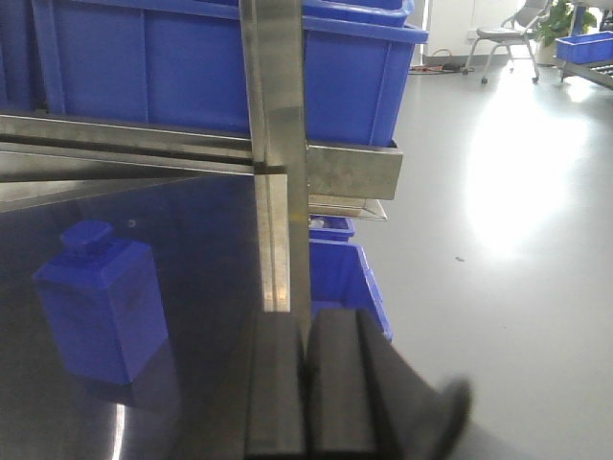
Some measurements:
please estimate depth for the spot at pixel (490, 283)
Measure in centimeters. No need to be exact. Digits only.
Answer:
159
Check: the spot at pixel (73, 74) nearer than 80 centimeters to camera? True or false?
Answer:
true
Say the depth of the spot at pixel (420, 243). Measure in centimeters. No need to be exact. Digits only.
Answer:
181
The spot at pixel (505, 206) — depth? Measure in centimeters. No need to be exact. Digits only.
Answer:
207
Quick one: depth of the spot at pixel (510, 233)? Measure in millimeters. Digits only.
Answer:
1868
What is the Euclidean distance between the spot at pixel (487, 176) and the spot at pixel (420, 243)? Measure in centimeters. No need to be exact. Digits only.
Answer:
76
